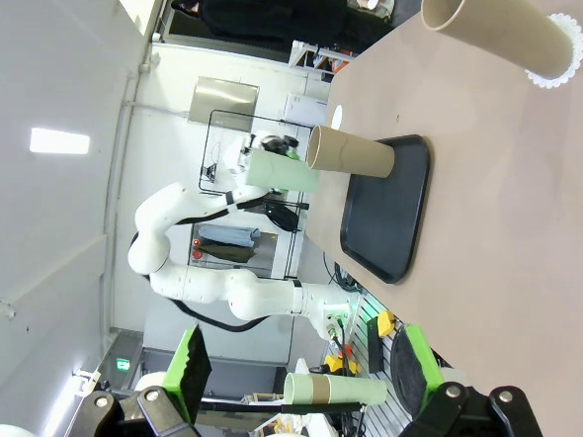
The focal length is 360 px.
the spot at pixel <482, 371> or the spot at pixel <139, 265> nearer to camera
spot at pixel <482, 371>
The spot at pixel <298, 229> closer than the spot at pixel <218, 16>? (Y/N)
N
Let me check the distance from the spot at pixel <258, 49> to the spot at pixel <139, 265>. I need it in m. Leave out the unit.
4.02
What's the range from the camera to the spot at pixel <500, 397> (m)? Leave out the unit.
0.09
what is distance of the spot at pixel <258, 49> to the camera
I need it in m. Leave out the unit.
4.28
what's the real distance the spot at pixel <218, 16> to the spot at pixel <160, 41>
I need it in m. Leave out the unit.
2.52
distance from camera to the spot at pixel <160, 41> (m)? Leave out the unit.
4.13
